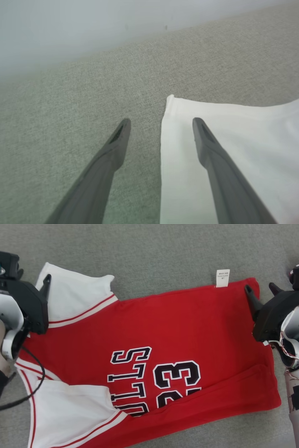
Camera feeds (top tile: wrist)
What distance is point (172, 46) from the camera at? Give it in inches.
7.3 in

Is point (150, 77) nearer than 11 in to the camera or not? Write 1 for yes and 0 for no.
1

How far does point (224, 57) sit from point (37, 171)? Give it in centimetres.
21.0 cm

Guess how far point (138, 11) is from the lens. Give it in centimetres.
32.4 cm

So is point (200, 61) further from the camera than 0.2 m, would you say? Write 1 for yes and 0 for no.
0

